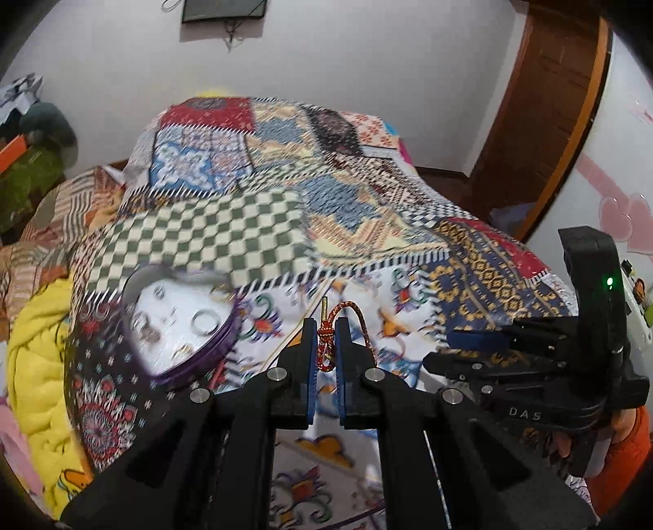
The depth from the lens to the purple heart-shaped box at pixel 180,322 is 0.161 meters.
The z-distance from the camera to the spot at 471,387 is 0.127 meters.
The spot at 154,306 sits 0.163 meters from the camera.
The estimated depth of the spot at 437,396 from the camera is 0.066 meters.
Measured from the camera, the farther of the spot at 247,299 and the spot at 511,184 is the spot at 511,184.
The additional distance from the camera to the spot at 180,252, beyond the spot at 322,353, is 0.101 meters.
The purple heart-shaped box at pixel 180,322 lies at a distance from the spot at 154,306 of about 0.029 meters.
